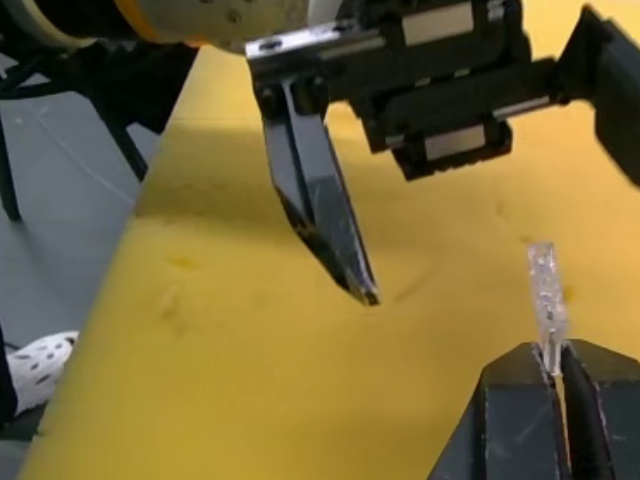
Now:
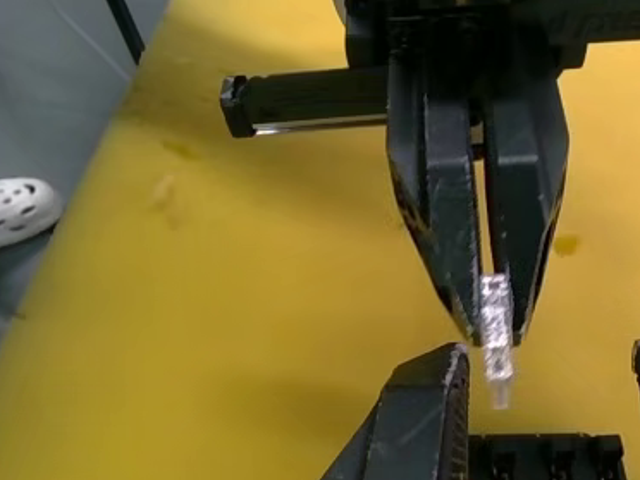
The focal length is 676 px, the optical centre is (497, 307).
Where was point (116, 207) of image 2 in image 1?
[126, 321]
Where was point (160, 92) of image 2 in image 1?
[161, 213]
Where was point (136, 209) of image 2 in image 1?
[145, 320]
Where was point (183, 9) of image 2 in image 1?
[177, 139]
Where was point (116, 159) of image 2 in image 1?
[124, 279]
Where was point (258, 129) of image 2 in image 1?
moved
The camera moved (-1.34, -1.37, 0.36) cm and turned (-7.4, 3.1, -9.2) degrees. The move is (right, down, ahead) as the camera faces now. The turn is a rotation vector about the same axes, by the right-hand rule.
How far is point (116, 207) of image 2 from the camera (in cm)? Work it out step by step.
Same point in image 1: (126, 321)
Lens distortion: small
With the camera's turn undone = (126, 321) rotated by (7.4, -3.1, 9.2) degrees = (82, 167)
Shift in y = 167 - 207 = -40 px
Pixels from centre = 167 - 307 = -140 px
Depth = (focal length × move down - pixels from centre × move ahead) / shift = (676 × (-1.37) - (-140) × 0.36) / (-40) = (-926.12 - (-50.4)) / (-40) = -875.72 / (-40) = 21.9 cm
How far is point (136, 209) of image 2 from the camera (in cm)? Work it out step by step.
Same point in image 1: (145, 320)
Lens distortion: small
With the camera's turn undone = (145, 320) rotated by (7.4, -3.1, 9.2) degrees = (103, 170)
Shift in y = 170 - 209 = -39 px
Pixels from centre = 170 - 307 = -137 px
Depth = (focal length × move down - pixels from centre × move ahead) / shift = (676 × (-1.37) - (-137) × 0.36) / (-39) = (-926.12 - (-49.32)) / (-39) = -876.8 / (-39) = 22.5 cm
